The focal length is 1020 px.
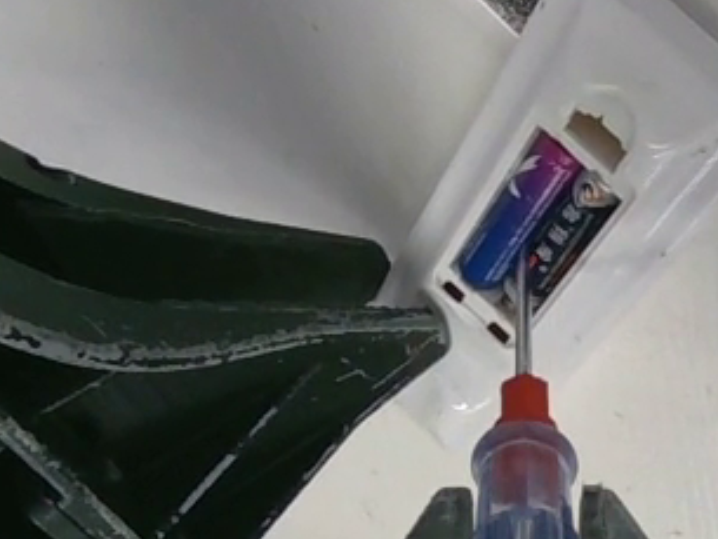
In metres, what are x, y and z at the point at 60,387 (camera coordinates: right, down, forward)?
(-0.049, 0.020, 0.180)

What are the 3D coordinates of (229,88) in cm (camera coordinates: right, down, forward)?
(-3.2, -4.7, 28.7)

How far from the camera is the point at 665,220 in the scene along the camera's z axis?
0.654 feet

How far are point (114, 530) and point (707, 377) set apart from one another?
0.431 feet

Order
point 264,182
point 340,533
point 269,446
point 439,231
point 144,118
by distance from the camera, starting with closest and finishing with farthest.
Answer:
point 269,446
point 439,231
point 264,182
point 144,118
point 340,533

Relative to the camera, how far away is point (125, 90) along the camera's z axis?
1.042 ft

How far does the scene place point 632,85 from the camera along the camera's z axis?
0.630 ft

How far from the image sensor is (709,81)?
0.607 ft

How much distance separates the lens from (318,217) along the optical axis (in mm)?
288

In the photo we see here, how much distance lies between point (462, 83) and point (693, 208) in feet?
0.205

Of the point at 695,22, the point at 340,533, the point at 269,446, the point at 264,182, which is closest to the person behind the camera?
the point at 695,22

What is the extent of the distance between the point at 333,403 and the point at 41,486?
0.209ft

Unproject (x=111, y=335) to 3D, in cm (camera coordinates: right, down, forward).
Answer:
(-4.0, 1.1, 17.7)

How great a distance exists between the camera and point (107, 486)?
0.627 feet

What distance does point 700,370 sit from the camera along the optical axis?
0.743 ft

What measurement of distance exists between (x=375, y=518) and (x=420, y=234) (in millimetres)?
138

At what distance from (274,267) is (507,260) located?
5.1cm

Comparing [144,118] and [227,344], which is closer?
[227,344]

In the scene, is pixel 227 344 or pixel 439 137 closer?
pixel 227 344

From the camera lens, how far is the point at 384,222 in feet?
0.892

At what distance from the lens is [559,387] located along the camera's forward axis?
236mm

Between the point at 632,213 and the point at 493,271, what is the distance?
3.6 cm
